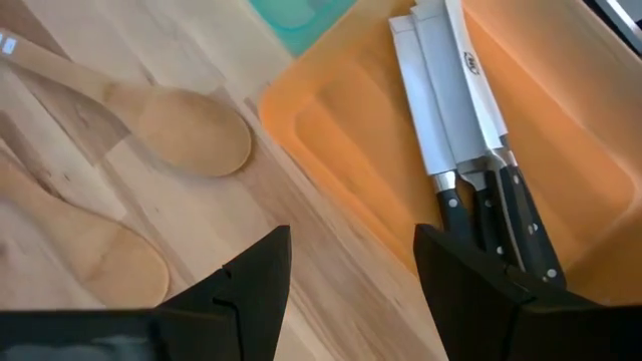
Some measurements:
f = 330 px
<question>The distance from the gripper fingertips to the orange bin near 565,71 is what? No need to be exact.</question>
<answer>9 in.</answer>
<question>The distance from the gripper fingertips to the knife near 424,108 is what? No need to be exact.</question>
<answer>7 in.</answer>
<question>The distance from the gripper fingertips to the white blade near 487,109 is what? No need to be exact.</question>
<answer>7 in.</answer>
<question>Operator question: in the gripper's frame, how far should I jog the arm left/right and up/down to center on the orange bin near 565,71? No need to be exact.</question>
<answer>7 in to the right, 2 in up.</answer>
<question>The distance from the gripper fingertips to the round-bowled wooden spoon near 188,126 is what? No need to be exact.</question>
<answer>8 in.</answer>
